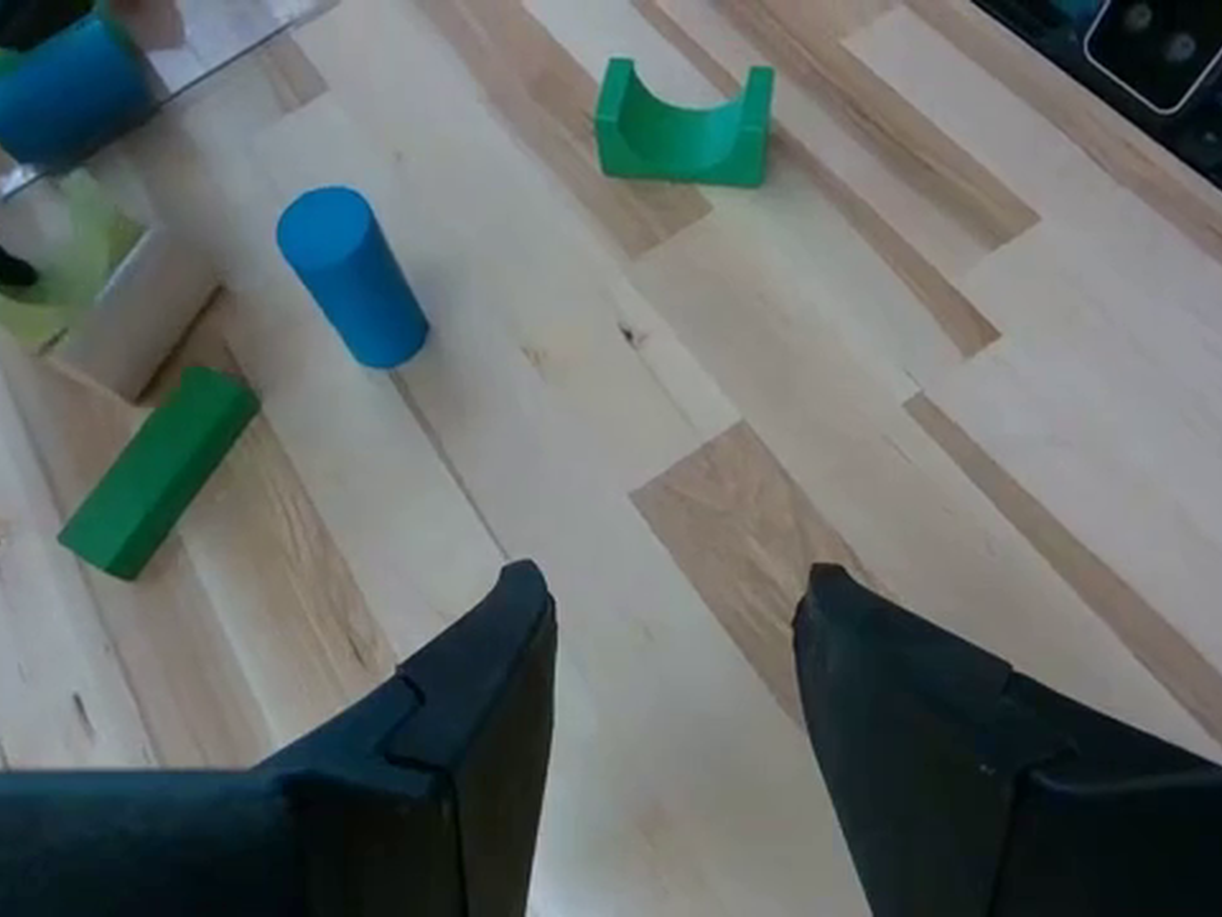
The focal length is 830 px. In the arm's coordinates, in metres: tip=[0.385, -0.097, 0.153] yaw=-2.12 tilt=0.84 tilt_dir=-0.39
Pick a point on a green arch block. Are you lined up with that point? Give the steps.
Green arch block: at (665, 141)
Where the gripper would land if lowered straight down: (722, 761)
Error right in the picture ≈ -0.004 m
Error up in the picture ≈ 0.213 m
Picture right, in the arm's axes = (cos(yaw), sin(yaw)) = (cos(-2.12), sin(-2.12)) = (-0.522, -0.853)
Picture up, in the arm's axes = (-sin(yaw), cos(yaw)) = (0.853, -0.522)
Move = error right × picture right + error up × picture up = -0.004 × (-0.522, -0.853) + 0.213 × (0.853, -0.522) = (0.184, -0.108) m
Goal = tip + move = (0.385, -0.097) + (0.184, -0.108) = (0.569, -0.205) m
Length of the move = √(0.184² + (-0.108)²) = 0.213 m
Lined up (within 0.02 m)? 0.213 ≥ 0.02, so no
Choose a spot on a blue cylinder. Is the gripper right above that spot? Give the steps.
Blue cylinder: at (329, 238)
Where the gripper would land if lowered straight down: (722, 761)
Error right in the picture ≈ -0.100 m
Error up in the picture ≈ 0.137 m
Picture right, in the arm's axes = (cos(yaw), sin(yaw)) = (cos(-2.12), sin(-2.12)) = (-0.522, -0.853)
Picture up, in the arm's axes = (-sin(yaw), cos(yaw)) = (0.853, -0.522)
Move = error right × picture right + error up × picture up = -0.100 × (-0.522, -0.853) + 0.137 × (0.853, -0.522) = (0.169, 0.014) m
Goal = tip + move = (0.385, -0.097) + (0.169, 0.014) = (0.554, -0.083) m
Length of the move = √(0.169² + 0.014²) = 0.170 m
Lined up (within 0.02 m)? 0.170 ≥ 0.02, so no
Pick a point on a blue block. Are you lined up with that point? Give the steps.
Blue block: at (64, 98)
Where the gripper would land if lowered straight down: (722, 761)
Error right in the picture ≈ -0.240 m
Error up in the picture ≈ 0.249 m
Picture right, in the arm's axes = (cos(yaw), sin(yaw)) = (cos(-2.12), sin(-2.12)) = (-0.522, -0.853)
Picture up, in the arm's axes = (-sin(yaw), cos(yaw)) = (0.853, -0.522)
Move = error right × picture right + error up × picture up = -0.240 × (-0.522, -0.853) + 0.249 × (0.853, -0.522) = (0.338, 0.075) m
Goal = tip + move = (0.385, -0.097) + (0.338, 0.075) = (0.723, -0.022) m
Length of the move = √(0.338² + 0.075²) = 0.346 m
Lined up (within 0.02 m)? 0.346 ≥ 0.02, so no
